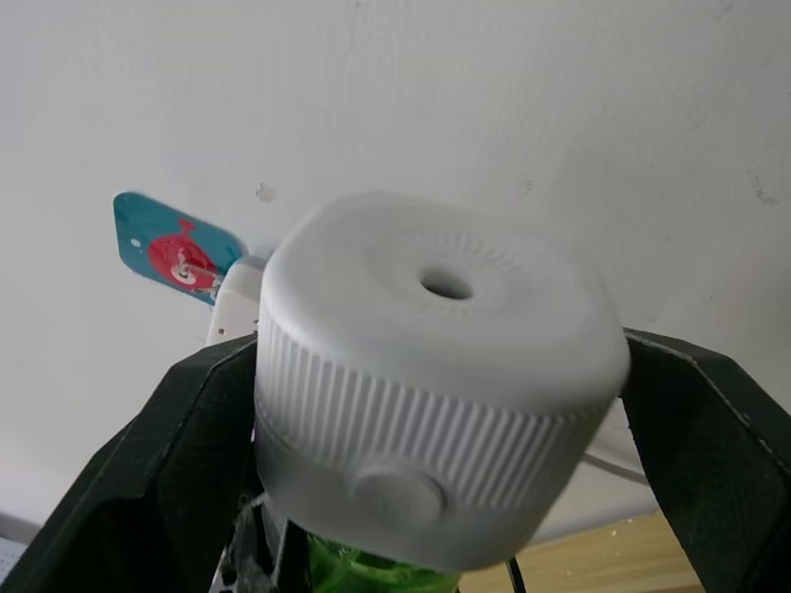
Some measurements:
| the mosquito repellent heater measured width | 52 millimetres |
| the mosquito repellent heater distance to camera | 64 millimetres |
